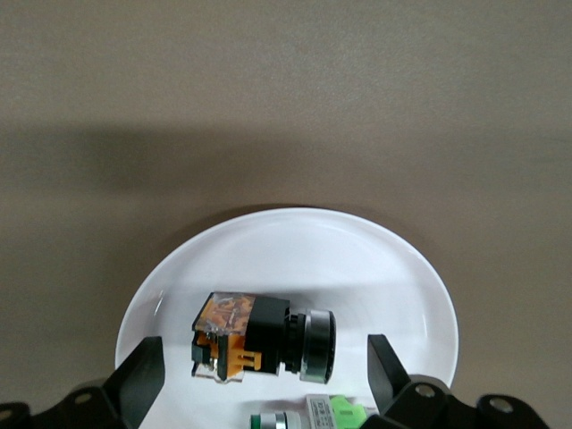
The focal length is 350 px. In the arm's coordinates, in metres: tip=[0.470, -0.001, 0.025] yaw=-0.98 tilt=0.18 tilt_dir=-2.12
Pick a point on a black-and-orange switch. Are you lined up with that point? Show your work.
Black-and-orange switch: at (259, 336)
Going straight down, the gripper lands at: (265, 341)
Error right in the picture ~ -0.003 m
Error up in the picture ~ 0.008 m
Picture right, in the arm's axes = (cos(yaw), sin(yaw)) = (cos(-0.98), sin(-0.98)) = (0.557, -0.830)
Picture up, in the arm's axes = (-sin(yaw), cos(yaw)) = (0.830, 0.557)
Move = error right * picture right + error up * picture up = -0.003 * (0.557, -0.830) + 0.008 * (0.830, 0.557) = (0.005, 0.007) m
Target = tip + move = (0.470, -0.001) + (0.005, 0.007) = (0.475, 0.006) m
Distance to move = sqrt(0.005**2 + 0.007**2) = 0.009 m
Lined up (within 0.02 m)? 0.009 < 0.02, so yes
